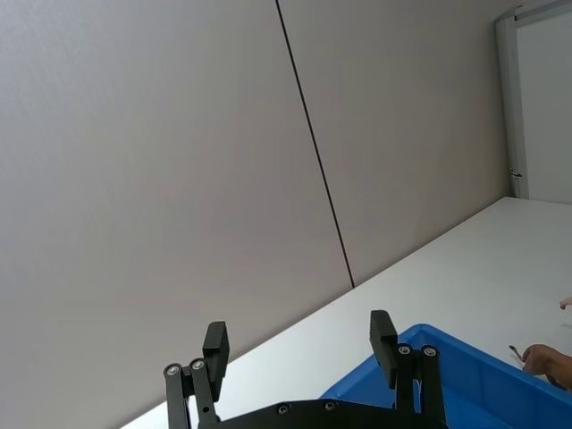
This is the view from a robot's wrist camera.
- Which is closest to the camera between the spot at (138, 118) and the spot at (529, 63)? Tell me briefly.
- Should be the spot at (138, 118).
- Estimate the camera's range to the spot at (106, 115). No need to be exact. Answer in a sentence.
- The spot at (106, 115) sits about 410 mm away.
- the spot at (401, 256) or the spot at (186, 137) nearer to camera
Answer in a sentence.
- The spot at (186, 137) sits closer.
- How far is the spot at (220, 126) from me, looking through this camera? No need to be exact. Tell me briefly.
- 472 mm or so.
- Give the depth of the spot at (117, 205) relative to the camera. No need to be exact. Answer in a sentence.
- That's 430 mm.
